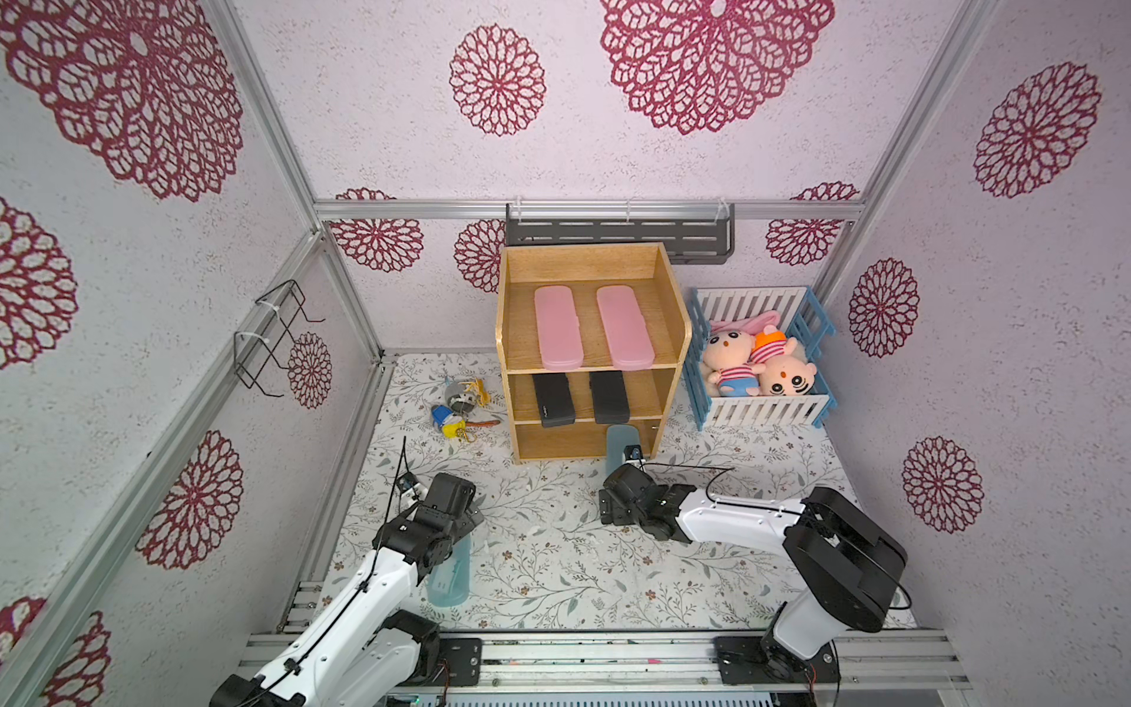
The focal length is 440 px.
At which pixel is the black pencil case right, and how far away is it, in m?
(611, 383), 0.925 m
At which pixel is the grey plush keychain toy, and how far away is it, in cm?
(460, 402), 105.2 cm
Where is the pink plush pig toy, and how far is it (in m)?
(727, 348), 1.030 m
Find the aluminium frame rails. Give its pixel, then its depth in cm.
(869, 660), 77.1 cm
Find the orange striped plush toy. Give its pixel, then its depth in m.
(781, 370), 1.007 m
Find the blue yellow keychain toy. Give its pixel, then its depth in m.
(453, 426), 1.034 m
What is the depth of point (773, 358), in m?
1.041
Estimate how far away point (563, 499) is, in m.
0.957
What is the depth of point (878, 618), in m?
0.445
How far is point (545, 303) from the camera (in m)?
0.858
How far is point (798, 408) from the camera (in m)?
1.032
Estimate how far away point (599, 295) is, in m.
0.873
